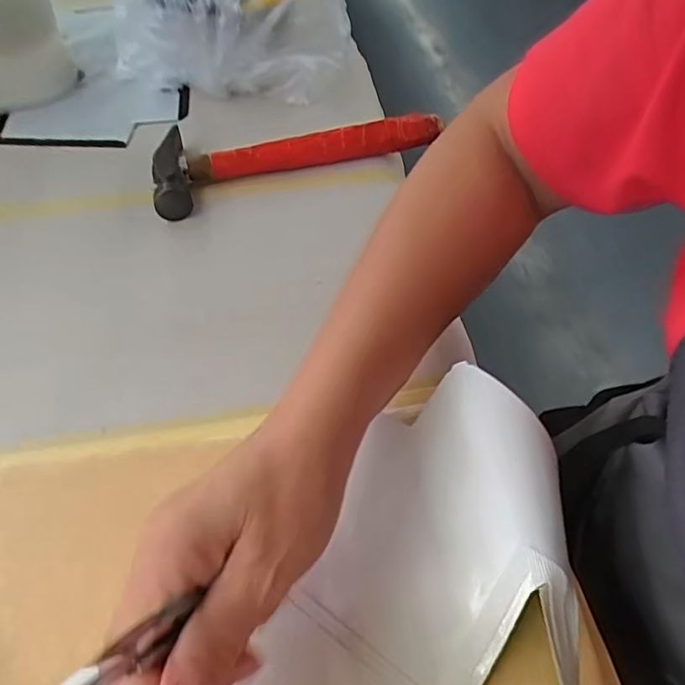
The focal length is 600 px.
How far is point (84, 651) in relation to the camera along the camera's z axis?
27.4 cm

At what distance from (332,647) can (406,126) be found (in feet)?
1.302

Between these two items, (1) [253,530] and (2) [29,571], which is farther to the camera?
(2) [29,571]

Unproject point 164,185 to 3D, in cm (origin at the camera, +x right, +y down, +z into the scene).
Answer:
(-13.2, -11.7, 44.3)

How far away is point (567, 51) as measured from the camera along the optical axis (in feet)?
0.936

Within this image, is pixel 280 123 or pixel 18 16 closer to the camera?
pixel 18 16

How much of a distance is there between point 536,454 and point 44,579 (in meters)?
0.251

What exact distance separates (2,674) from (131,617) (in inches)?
4.71

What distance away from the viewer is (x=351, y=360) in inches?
11.29

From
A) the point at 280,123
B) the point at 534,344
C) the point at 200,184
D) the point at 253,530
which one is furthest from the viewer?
the point at 534,344

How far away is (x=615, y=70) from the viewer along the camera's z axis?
0.257m

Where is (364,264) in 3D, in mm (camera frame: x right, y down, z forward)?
(11, -39, 300)

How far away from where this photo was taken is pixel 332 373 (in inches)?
11.15

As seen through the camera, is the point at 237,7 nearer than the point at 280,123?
Yes

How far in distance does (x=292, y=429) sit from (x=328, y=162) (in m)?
0.307

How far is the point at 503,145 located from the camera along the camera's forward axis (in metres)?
0.345

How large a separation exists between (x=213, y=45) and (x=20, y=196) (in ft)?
0.669

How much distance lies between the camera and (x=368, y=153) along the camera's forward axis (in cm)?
50.2

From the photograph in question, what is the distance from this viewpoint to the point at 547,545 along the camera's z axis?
0.273m

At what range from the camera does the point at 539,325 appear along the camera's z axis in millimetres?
1312

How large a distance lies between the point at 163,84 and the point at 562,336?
1048 millimetres

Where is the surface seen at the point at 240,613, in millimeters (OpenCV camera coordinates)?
(-36, 96, 212)

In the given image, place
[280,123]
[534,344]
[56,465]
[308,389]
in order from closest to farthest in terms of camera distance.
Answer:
1. [308,389]
2. [56,465]
3. [280,123]
4. [534,344]
